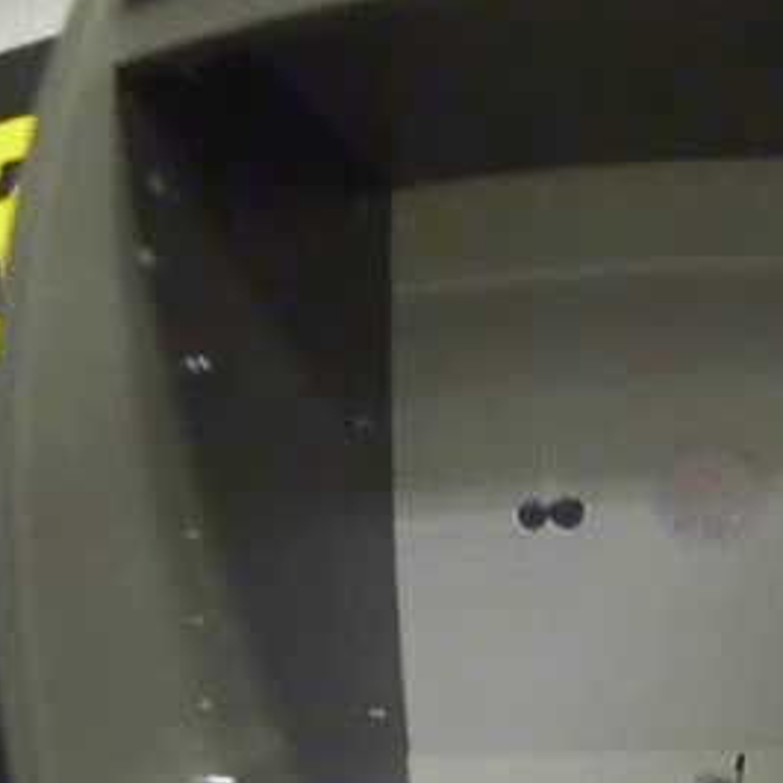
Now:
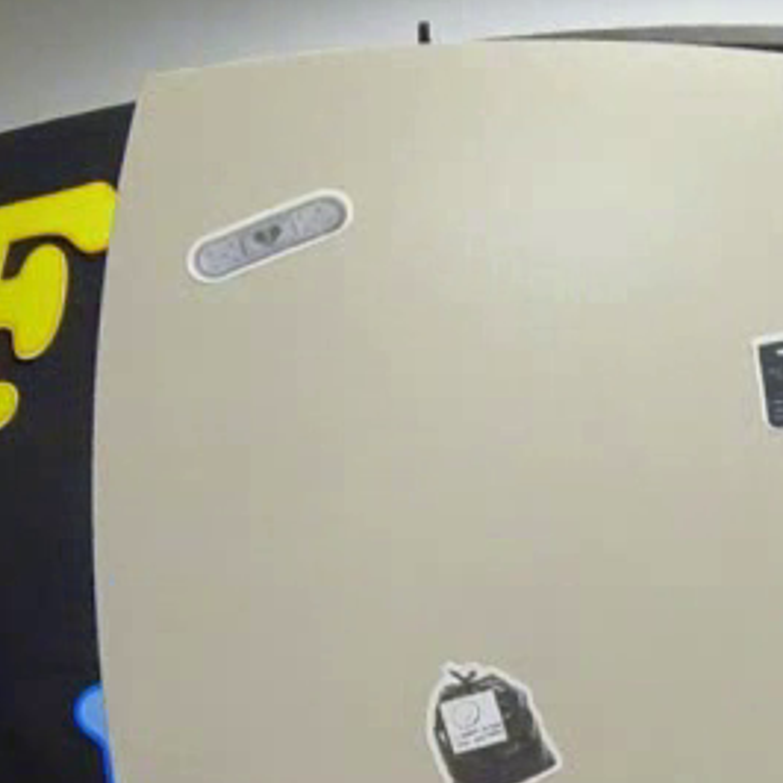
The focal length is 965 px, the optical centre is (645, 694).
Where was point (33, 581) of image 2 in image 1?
hidden
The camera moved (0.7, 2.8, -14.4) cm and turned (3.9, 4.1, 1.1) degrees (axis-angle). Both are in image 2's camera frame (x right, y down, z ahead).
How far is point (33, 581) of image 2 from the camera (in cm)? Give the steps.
Match in image 1: hidden, so can't triangulate
Depth by eye ~ 81.7 cm
